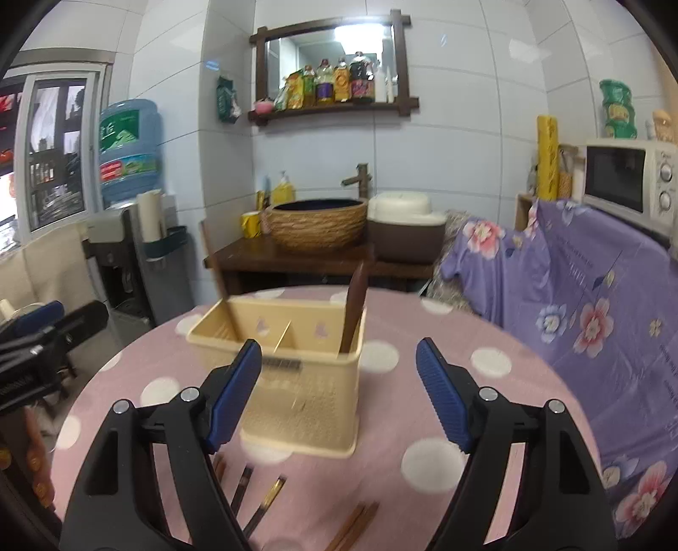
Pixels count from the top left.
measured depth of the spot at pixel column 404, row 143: 1.009m
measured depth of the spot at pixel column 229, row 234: 1.030m
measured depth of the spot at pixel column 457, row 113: 0.903m
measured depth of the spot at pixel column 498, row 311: 0.629m
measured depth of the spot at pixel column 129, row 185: 0.671m
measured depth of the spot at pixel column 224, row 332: 0.234m
